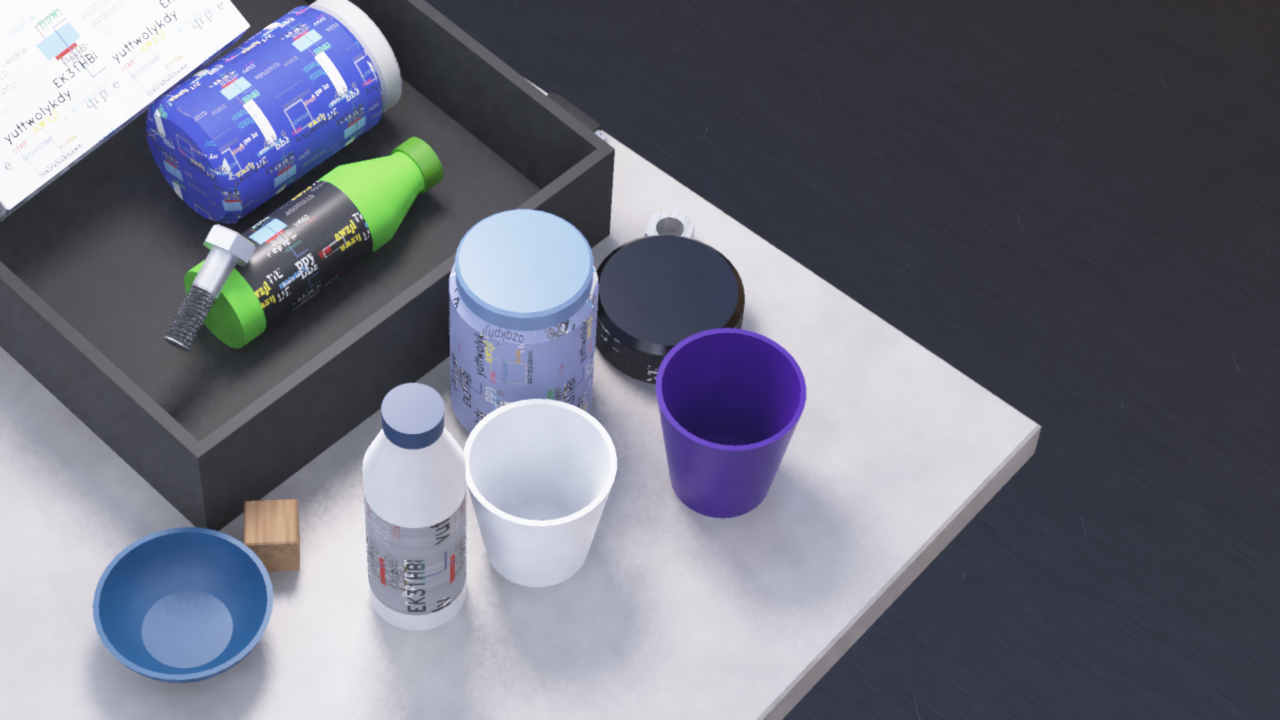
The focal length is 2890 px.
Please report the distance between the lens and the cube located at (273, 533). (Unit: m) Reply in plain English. From the viewpoint of this photo, the cube located at (273, 533) is 1.49 m away.
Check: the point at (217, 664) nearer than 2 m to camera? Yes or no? yes
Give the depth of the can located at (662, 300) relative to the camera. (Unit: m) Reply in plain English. In camera coordinates, the can located at (662, 300) has a depth of 1.58 m.
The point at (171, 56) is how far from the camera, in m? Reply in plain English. The point at (171, 56) lies at roughly 1.60 m from the camera.
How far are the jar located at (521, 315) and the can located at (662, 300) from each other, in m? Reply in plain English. The distance from the jar located at (521, 315) to the can located at (662, 300) is 0.14 m.
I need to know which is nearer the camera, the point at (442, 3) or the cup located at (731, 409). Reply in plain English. Looking at the point at (442, 3) and the cup located at (731, 409), the camera sits closer to the cup located at (731, 409).
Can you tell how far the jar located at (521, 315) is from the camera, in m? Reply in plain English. Along the camera's viewing axis, the jar located at (521, 315) is 1.47 m out.
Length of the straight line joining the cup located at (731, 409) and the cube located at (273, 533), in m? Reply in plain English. The distance separating the cup located at (731, 409) and the cube located at (273, 533) is roughly 0.26 m.
